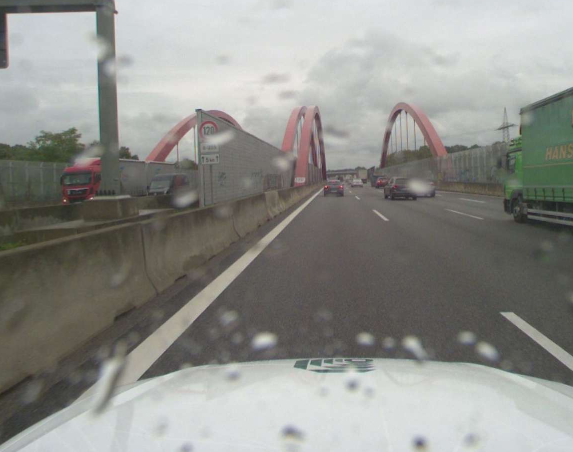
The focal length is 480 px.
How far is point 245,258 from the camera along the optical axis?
960cm

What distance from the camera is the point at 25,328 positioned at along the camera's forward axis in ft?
14.1

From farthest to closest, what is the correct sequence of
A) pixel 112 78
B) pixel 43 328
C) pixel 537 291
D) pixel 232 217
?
pixel 112 78
pixel 232 217
pixel 537 291
pixel 43 328

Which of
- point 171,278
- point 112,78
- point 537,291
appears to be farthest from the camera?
point 112,78

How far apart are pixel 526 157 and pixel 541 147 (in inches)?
60.3

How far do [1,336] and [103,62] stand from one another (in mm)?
12671

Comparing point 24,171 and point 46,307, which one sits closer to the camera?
point 46,307

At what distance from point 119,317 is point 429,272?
4673 millimetres

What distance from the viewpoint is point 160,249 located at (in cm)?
736

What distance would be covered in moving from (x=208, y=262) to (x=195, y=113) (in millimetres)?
9656

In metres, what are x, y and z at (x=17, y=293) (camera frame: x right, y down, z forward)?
(-2.15, 0.52, 4.20)

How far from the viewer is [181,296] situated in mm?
6630

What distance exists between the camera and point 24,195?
40.9 m

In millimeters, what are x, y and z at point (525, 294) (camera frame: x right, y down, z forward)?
(3113, 865, 6160)

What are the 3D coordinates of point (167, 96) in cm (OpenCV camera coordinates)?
(-417, -455, 1719)

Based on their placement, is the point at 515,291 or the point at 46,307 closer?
the point at 46,307

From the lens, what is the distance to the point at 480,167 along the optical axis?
145ft

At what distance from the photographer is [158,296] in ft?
22.1

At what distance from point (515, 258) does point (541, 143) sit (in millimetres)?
6221

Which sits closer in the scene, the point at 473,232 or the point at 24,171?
the point at 473,232

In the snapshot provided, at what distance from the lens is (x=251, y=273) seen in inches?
319

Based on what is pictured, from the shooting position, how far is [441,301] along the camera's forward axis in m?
5.85

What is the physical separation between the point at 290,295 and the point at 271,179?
35.7m
